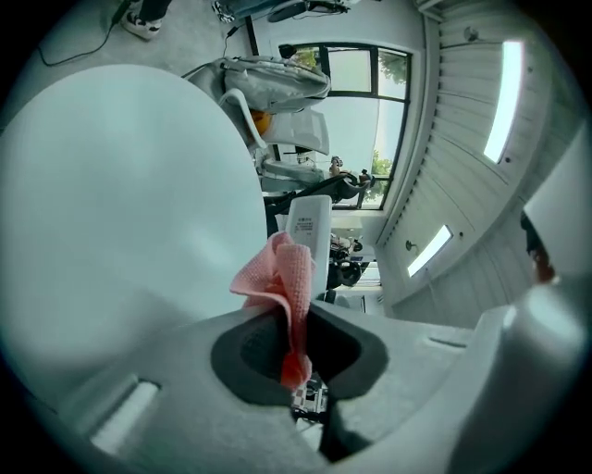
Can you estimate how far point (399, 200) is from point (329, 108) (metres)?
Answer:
Approximately 2.49 m
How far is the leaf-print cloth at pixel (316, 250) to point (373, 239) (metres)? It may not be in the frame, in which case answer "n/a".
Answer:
n/a
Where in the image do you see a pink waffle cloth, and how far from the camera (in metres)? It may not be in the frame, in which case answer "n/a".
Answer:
(283, 277), 0.10 m
